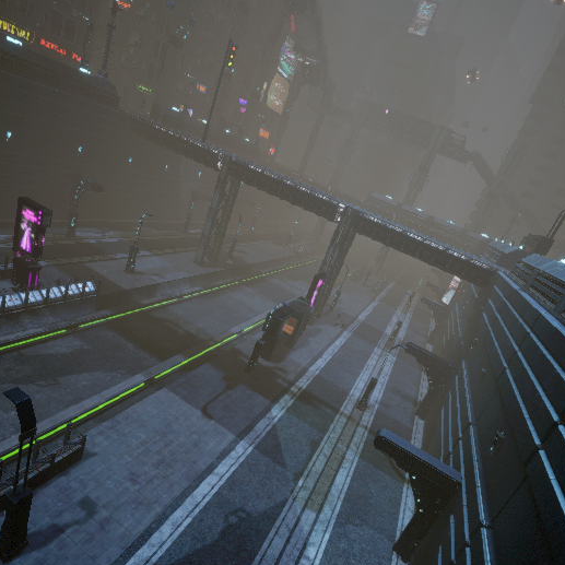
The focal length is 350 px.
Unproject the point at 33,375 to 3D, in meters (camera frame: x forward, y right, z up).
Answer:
(19.35, -13.05, -4.91)

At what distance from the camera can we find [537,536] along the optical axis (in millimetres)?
8014

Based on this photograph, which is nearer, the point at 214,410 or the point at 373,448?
the point at 214,410

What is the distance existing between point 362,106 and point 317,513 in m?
74.2

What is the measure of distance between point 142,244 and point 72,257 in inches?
353

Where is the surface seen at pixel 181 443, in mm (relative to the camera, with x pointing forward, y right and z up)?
(16953, -4744, -7666)

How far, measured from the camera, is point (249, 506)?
1502cm

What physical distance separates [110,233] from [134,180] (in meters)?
8.20

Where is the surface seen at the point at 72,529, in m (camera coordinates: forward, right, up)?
(12.33, -7.10, -8.42)

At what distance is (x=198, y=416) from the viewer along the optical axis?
18.8 meters

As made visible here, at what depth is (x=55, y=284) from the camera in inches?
1025

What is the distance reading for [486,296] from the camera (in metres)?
25.3

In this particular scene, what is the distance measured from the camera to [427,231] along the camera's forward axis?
59.7m

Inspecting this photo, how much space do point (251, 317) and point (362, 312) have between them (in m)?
16.2

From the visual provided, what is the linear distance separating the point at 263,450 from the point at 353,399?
933 cm

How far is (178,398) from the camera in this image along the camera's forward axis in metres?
19.6

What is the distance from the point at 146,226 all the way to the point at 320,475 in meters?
37.4

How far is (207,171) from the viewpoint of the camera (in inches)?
2118

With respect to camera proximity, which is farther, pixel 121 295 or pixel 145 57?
pixel 145 57

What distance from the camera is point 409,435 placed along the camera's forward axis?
23280mm

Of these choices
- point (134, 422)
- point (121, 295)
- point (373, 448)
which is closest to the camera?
point (134, 422)

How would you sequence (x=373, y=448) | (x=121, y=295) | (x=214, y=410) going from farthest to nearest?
(x=121, y=295)
(x=373, y=448)
(x=214, y=410)

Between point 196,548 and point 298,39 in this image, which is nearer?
point 196,548
